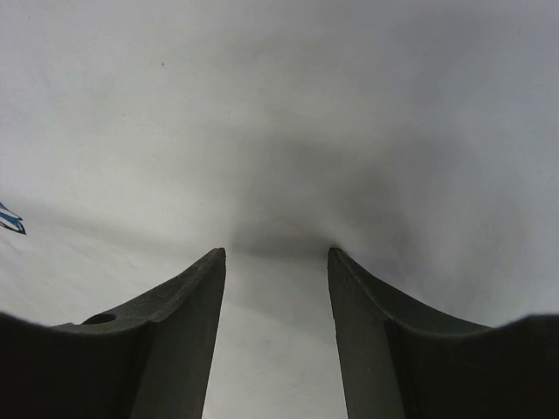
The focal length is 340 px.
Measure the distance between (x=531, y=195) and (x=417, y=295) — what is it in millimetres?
56

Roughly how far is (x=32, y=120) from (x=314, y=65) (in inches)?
5.98

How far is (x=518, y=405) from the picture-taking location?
0.037 m

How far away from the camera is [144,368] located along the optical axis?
6.3 centimetres

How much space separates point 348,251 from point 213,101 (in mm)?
82

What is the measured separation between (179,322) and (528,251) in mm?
116

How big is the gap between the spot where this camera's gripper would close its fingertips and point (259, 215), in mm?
20

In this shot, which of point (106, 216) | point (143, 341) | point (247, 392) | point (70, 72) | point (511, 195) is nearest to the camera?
point (143, 341)

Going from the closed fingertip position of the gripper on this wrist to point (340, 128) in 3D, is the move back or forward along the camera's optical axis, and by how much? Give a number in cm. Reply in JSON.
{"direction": "back", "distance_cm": 2.7}

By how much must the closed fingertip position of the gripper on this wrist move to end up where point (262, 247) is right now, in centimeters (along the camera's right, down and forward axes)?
(-0.7, -0.3, 1.1)

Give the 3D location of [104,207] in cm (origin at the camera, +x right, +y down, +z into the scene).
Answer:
(-9.6, -0.3, 18.7)

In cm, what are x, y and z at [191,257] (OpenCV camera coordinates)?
(-4.6, 2.3, 18.0)

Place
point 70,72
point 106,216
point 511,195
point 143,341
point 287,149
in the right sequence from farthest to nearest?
point 106,216, point 70,72, point 287,149, point 511,195, point 143,341

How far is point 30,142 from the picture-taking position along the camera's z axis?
0.184 m

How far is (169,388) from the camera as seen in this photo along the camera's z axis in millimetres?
77

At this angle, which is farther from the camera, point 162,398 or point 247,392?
point 247,392

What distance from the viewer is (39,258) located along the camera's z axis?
0.770ft

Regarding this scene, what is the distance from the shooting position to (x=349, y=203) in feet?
0.440

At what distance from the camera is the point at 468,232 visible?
122 mm

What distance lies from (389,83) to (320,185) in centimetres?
4.4

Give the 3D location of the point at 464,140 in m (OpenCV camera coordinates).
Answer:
(0.059, -0.024, 0.110)

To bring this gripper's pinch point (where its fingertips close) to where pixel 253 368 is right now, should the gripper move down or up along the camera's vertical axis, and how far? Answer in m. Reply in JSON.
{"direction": "down", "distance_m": 0.074}

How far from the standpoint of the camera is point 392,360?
66mm

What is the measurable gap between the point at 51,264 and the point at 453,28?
0.262 metres

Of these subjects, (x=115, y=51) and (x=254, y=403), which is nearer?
(x=115, y=51)

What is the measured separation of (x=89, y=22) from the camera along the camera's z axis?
139 millimetres

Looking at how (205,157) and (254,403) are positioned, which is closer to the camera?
(205,157)
